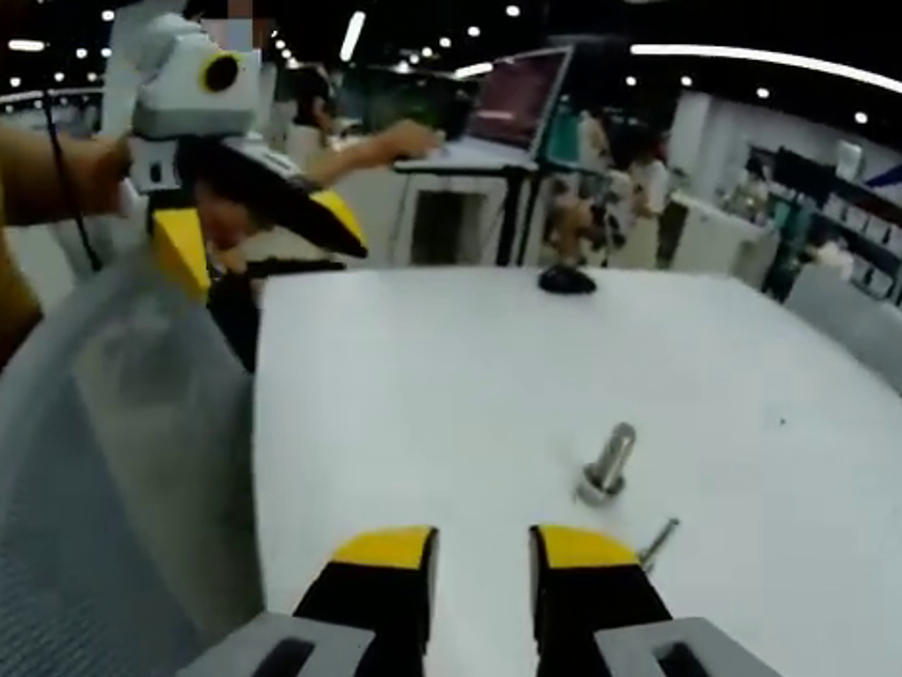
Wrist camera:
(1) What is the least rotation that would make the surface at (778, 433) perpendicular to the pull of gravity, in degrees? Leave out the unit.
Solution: 0
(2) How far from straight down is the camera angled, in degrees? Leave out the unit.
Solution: 60
